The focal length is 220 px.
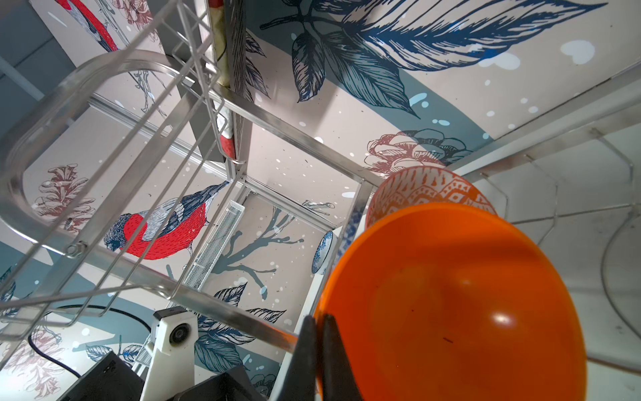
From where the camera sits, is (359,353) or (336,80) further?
(336,80)

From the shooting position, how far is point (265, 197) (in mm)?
851

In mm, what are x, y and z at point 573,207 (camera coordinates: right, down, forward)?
(212, 8, 187)

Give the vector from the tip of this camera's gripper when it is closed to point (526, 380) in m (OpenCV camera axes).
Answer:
(0.096, 0.028, 0.008)

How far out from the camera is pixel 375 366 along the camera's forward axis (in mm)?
118

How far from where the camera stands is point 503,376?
0.359 ft

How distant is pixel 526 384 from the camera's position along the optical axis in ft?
0.334

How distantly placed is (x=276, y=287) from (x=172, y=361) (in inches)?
22.80

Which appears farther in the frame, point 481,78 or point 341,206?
point 341,206

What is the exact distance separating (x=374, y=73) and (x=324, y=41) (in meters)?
0.086

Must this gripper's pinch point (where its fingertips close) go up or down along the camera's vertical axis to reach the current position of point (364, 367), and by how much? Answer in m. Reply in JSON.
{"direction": "down", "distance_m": 0.030}

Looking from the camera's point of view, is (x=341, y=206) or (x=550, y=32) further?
(x=341, y=206)

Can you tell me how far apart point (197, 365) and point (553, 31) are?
3.197 feet

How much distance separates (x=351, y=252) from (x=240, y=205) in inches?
27.13

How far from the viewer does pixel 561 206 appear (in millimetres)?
195

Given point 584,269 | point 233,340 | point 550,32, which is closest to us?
point 584,269

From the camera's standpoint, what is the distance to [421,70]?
11.97 inches

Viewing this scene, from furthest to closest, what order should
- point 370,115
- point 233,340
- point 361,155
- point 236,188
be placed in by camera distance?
point 236,188 > point 233,340 > point 361,155 > point 370,115

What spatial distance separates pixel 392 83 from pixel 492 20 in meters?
0.126

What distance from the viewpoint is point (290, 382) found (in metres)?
0.062

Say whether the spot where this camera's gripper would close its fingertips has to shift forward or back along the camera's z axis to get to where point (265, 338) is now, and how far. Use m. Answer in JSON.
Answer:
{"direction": "forward", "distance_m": 0.085}

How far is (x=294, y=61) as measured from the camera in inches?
14.87

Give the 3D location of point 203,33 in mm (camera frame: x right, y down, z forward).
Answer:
(-97, -128, 188)

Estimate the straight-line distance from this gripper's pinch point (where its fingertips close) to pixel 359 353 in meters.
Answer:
0.037

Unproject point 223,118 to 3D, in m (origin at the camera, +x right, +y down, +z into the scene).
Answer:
(-0.124, -0.095, 0.290)

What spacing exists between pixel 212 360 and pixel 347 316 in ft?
2.576

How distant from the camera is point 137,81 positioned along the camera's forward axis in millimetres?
613
